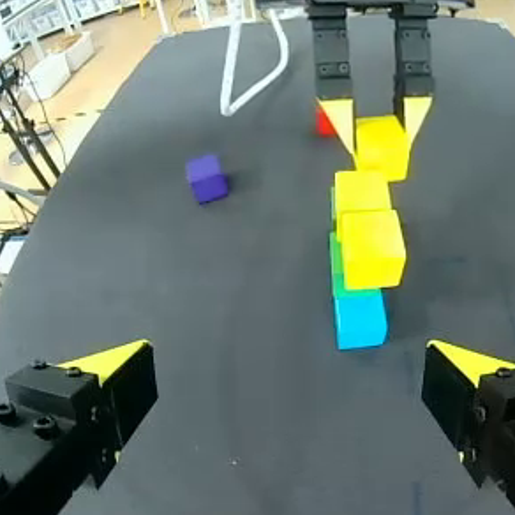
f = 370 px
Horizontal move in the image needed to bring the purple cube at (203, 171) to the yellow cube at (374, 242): right.
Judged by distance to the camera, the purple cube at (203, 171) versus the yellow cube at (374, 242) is farther.
